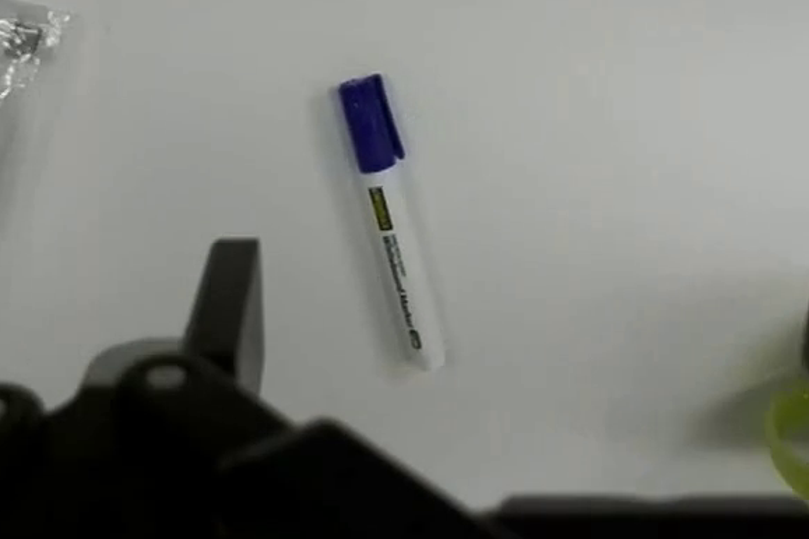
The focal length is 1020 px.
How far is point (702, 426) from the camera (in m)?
0.473
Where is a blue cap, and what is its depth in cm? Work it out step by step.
Location: (379, 151)
Endpoints: (358, 78), (384, 169)
Size in the image = √((384 - 358)² + (169 - 78)²) = 95 px
Physical size ≈ 3.9 cm
Depth = focal length × physical size / size in the image = 1020 × 3.9 / 95 = 41.9 cm
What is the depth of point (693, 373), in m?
0.466
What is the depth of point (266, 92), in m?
0.423
